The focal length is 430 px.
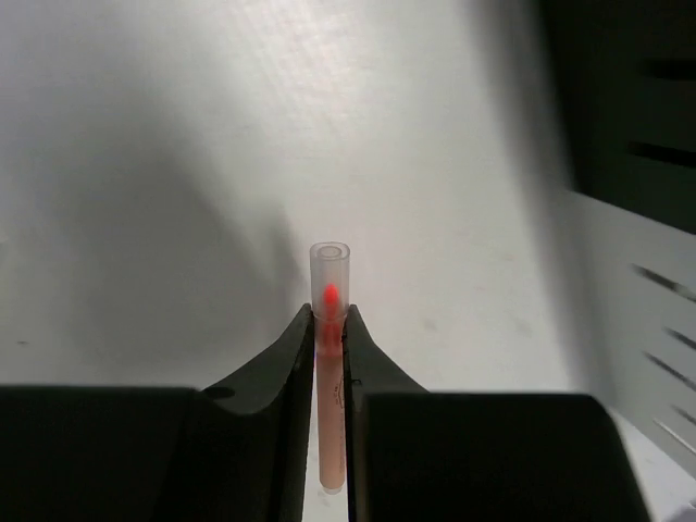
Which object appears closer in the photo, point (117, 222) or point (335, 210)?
point (117, 222)

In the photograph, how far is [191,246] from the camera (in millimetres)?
171

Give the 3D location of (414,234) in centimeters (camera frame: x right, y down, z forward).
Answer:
(3.1, -1.6, 20.2)

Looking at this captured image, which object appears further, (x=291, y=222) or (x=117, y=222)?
(x=291, y=222)

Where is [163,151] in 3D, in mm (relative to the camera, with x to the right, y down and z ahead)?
(-67, -42, 154)

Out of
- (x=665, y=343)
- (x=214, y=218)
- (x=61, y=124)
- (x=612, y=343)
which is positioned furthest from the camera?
(x=612, y=343)

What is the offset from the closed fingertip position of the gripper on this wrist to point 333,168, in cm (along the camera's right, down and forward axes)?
(0.0, -5.8, 2.7)

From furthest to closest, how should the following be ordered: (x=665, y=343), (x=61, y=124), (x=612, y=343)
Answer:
1. (x=612, y=343)
2. (x=665, y=343)
3. (x=61, y=124)

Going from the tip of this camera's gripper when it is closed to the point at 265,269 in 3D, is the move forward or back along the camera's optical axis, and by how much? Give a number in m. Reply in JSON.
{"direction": "forward", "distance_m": 0.036}

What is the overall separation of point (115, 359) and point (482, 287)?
0.180 m

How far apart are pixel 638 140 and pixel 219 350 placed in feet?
0.620

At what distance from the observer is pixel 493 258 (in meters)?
0.222

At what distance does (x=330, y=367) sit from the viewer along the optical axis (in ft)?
0.466

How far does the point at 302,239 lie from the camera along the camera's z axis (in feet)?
0.608

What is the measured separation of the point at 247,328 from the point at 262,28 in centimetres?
12.2

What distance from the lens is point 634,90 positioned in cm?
14.2

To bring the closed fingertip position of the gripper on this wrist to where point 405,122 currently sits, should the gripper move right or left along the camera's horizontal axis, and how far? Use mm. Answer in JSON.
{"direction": "right", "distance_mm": 30}

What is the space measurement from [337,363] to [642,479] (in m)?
0.397

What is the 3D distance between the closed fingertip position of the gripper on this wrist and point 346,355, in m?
0.048

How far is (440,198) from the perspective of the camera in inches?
7.80

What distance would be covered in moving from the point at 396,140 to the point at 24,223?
14.4 cm

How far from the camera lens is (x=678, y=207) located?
15.2 cm

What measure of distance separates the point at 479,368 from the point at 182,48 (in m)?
0.220

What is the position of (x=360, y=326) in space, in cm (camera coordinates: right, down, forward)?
(0.3, 1.7, 12.2)

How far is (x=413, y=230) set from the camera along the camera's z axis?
20.0 cm

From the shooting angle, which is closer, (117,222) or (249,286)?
(117,222)

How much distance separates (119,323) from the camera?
0.574 ft
